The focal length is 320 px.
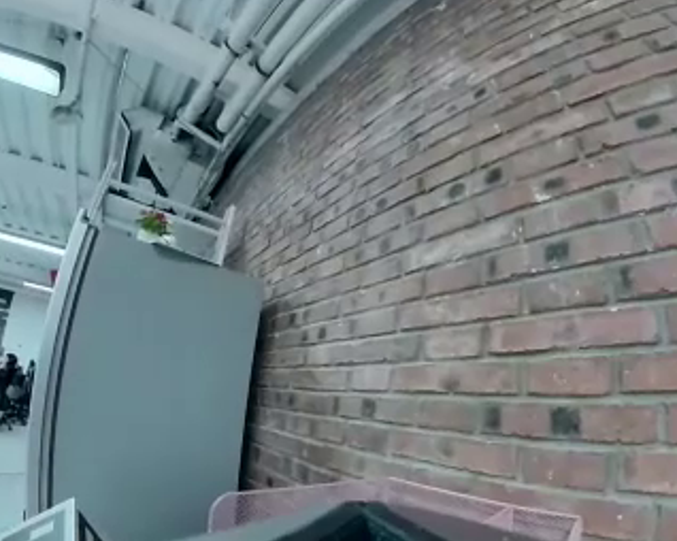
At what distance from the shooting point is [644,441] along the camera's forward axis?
9.36 inches

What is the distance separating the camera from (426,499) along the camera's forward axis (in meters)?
0.413

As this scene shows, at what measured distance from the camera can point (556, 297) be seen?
391 millimetres

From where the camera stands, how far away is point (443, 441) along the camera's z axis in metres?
0.437

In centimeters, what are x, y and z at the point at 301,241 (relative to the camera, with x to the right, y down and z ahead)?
(-12.0, -9.3, 105.1)

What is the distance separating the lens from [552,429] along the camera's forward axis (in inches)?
12.86

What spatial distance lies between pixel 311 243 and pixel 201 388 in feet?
1.721

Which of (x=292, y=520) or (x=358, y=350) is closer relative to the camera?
(x=292, y=520)

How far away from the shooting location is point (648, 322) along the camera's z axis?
0.287 m

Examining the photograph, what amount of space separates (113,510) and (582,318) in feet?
3.367

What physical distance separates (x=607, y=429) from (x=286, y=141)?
5.273ft

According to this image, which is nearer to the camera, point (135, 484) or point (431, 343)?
point (431, 343)

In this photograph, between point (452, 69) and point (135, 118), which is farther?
point (135, 118)

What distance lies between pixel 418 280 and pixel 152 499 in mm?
831

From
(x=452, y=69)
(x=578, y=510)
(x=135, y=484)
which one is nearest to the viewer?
(x=578, y=510)

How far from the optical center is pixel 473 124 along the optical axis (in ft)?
2.087

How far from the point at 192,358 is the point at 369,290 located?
506 millimetres

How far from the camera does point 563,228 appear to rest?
1.371 ft

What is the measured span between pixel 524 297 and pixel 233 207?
145.1 cm

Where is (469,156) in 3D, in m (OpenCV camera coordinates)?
(0.254, -0.234, 0.615)

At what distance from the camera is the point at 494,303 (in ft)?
1.520

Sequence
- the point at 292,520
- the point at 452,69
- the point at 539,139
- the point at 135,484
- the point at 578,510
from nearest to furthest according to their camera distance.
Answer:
the point at 292,520 < the point at 578,510 < the point at 539,139 < the point at 135,484 < the point at 452,69

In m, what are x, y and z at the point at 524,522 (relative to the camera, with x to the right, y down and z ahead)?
(0.241, 0.315, 0.292)
